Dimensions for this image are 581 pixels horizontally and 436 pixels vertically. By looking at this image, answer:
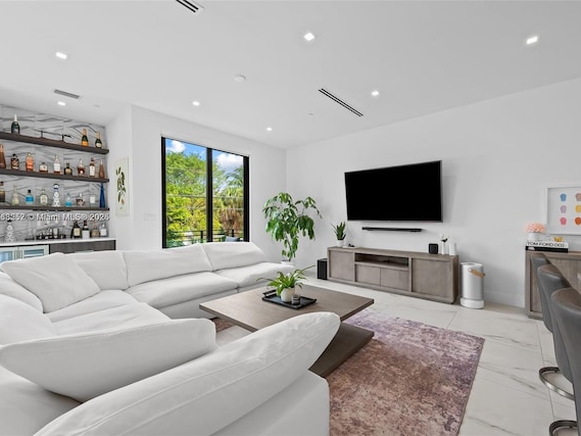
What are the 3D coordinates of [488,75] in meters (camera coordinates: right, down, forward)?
(2.19, -1.58, 2.90)

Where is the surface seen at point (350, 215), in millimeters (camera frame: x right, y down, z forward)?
(1095, -38, 4856)

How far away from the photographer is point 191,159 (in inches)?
192

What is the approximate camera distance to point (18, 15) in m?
2.25

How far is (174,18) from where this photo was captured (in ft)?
7.29

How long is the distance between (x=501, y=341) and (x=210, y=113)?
4.50 meters

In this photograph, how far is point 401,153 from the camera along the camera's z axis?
435cm

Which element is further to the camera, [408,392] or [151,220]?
[151,220]

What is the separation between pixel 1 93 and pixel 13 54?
1.29 metres

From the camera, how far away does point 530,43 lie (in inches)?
92.2

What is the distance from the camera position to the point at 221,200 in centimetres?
529

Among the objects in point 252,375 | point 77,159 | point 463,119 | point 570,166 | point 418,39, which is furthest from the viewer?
point 77,159

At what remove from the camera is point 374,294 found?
13.1 feet

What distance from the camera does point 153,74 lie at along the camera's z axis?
3071 mm

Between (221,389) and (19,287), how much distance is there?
7.12ft

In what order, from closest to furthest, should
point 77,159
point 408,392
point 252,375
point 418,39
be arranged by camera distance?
point 252,375 → point 408,392 → point 418,39 → point 77,159

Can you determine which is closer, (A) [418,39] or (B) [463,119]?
(A) [418,39]

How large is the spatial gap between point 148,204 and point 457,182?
453 centimetres

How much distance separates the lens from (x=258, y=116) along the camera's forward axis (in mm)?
4252

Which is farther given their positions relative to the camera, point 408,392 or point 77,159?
point 77,159

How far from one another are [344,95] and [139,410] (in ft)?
11.9

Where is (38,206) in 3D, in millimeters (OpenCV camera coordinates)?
(-3590, -161, 4115)

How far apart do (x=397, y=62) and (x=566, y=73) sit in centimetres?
191
